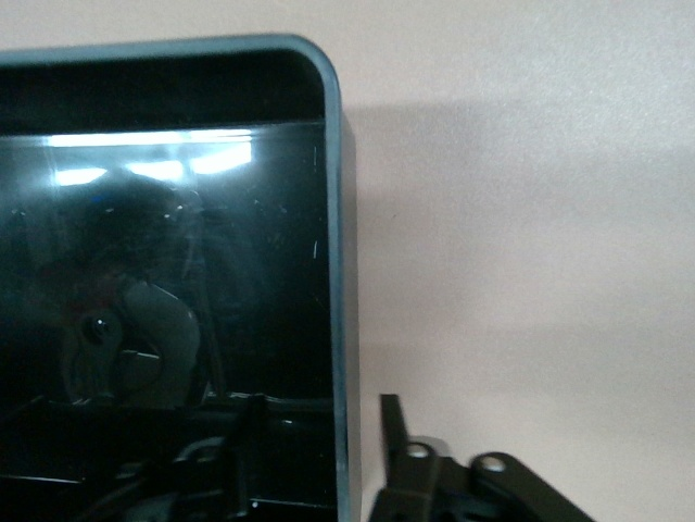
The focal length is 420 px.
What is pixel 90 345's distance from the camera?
0.779 ft

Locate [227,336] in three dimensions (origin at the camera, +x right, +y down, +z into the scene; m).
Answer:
(-0.066, 0.040, 0.226)

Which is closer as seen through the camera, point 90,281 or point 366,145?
point 366,145

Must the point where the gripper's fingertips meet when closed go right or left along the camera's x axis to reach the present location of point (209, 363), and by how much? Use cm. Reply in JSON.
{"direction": "left", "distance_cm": 6.7}

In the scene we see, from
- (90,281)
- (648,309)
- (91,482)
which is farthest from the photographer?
(90,281)

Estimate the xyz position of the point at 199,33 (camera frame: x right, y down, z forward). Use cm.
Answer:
(-7.3, -11.1, 20.2)

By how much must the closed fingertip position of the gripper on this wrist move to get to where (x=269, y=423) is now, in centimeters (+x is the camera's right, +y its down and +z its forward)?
(-3.4, 3.0, 6.9)

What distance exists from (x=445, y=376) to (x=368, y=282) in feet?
0.22

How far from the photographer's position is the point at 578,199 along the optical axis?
19.5 cm

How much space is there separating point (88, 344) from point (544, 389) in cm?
25.2

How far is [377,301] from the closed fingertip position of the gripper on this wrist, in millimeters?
73

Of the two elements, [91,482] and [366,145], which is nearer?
[91,482]

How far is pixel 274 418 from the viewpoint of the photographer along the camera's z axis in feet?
0.76

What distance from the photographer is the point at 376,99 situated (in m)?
0.20

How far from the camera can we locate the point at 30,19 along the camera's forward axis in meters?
0.21

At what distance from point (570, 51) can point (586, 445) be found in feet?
0.64

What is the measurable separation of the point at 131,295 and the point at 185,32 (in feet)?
0.45

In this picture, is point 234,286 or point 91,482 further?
point 234,286

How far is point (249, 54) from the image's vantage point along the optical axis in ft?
0.32

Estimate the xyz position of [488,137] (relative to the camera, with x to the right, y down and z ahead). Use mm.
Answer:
(64, -58, 194)

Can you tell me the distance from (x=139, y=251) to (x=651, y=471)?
294 millimetres

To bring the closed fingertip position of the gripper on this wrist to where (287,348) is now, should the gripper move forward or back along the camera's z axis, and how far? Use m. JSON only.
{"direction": "forward", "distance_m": 0.058}

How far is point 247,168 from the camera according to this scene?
0.656 ft

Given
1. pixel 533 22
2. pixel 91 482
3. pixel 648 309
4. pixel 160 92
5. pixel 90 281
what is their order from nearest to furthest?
pixel 91 482 < pixel 160 92 < pixel 533 22 < pixel 648 309 < pixel 90 281

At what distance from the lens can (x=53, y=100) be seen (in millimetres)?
148

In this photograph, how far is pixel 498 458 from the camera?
107 millimetres

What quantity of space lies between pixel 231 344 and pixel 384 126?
0.14m
